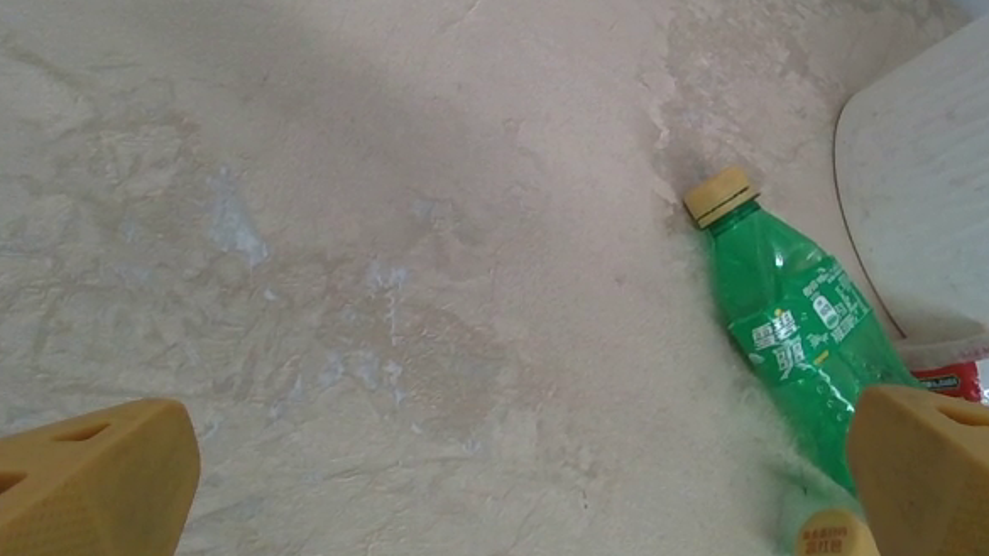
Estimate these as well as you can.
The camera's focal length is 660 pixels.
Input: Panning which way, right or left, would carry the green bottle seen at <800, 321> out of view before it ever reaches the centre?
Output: Left.
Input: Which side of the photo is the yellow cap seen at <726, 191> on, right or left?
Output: Right.
